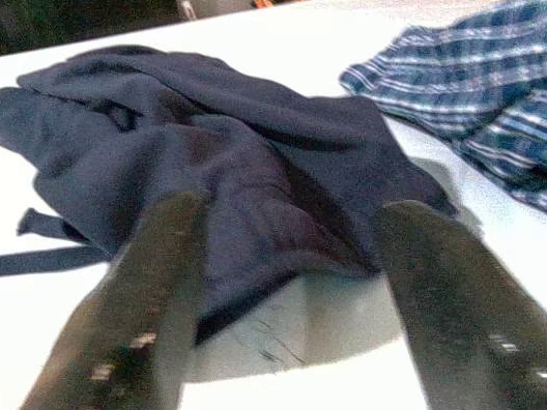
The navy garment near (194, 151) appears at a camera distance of 0.21 m.
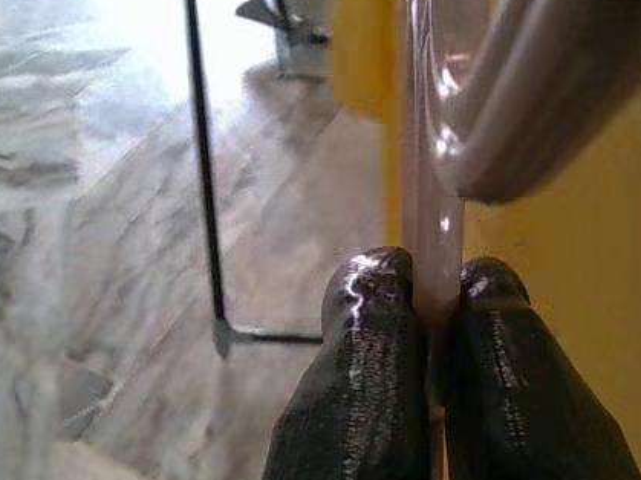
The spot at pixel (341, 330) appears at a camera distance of 0.07 m.
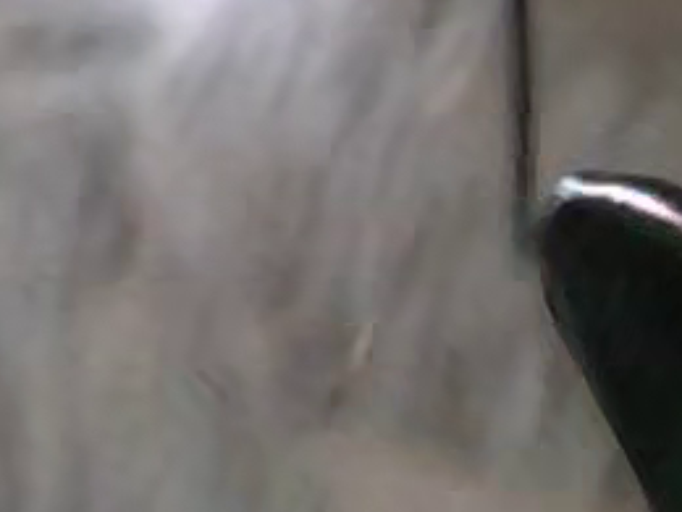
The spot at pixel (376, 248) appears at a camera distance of 1.00 m.
